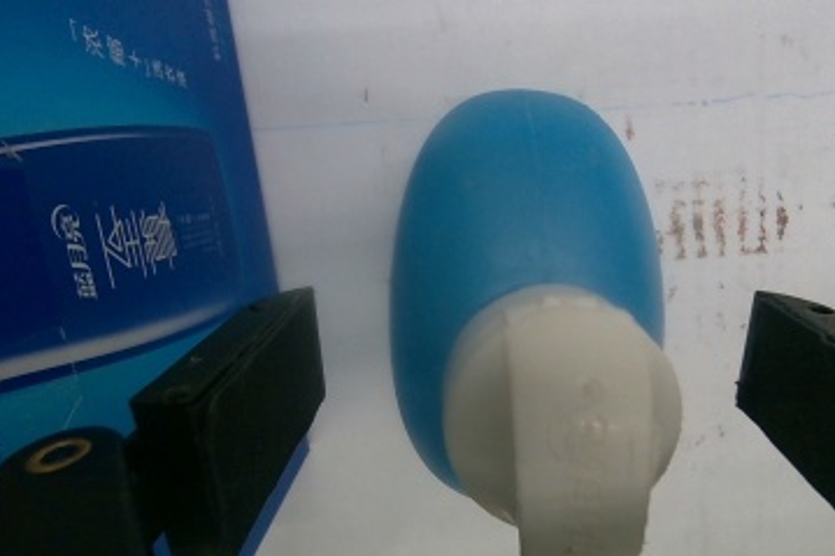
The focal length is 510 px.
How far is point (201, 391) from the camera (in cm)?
6.3
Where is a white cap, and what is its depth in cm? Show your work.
Position in the image: (564, 396)
Opposite edges: (445, 422), (680, 422)
Size in pixels = 680 − 445 = 235 px
Actual size ≈ 3.0 cm
Distance = focal length × actual size / size in pixels = 510 × 3.0 / 235 = 6.5 cm
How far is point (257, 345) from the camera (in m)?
0.077
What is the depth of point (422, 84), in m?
0.234
